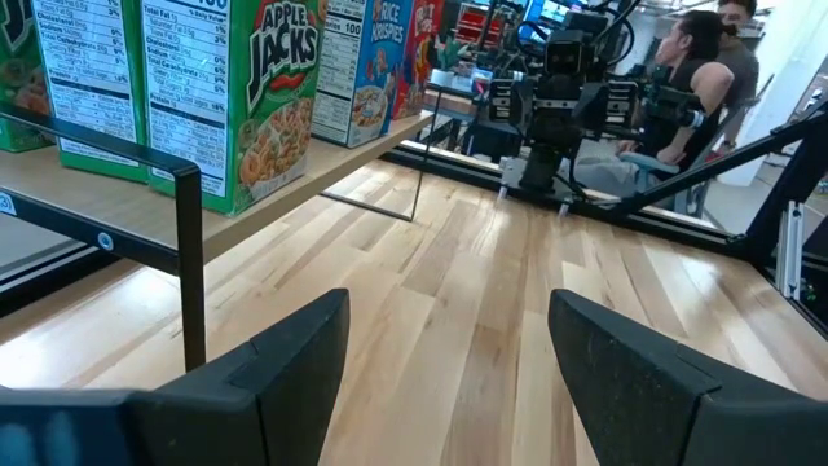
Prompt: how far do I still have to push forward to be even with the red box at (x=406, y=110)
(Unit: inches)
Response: 14.3 inches

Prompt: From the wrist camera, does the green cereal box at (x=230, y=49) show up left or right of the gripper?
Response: Left

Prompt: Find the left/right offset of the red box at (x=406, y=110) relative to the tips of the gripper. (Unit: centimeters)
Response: Left 2.2 centimeters

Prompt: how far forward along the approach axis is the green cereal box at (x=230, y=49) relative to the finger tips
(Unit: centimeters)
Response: 6.9 centimeters

